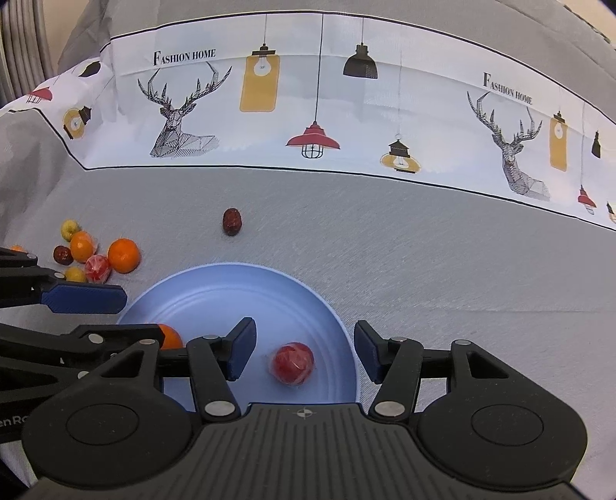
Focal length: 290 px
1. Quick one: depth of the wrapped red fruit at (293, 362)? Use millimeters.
195 mm
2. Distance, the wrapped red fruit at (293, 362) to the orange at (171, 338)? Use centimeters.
9.3 cm
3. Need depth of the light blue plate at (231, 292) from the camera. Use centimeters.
25.0 cm
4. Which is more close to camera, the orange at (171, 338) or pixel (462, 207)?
the orange at (171, 338)
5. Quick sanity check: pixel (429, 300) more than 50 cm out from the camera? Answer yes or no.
no
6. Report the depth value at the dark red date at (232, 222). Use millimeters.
303 mm
